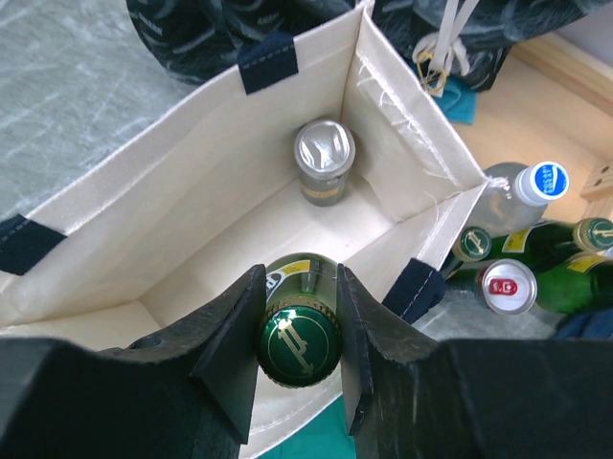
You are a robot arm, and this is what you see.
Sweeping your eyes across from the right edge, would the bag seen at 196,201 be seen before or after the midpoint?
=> after
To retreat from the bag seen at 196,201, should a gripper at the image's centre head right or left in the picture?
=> right
